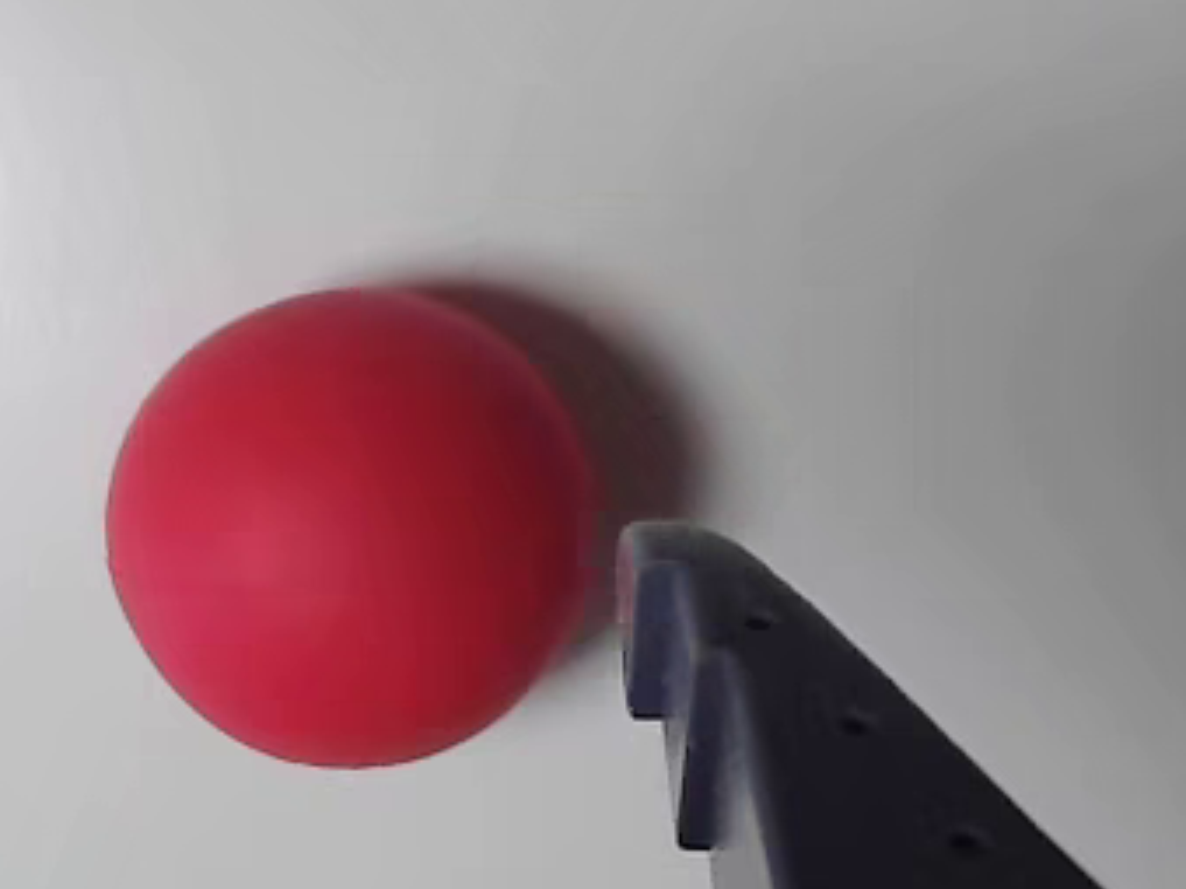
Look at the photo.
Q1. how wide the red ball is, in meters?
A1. I'd say 0.057m.

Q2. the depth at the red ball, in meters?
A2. Around 0.208m.

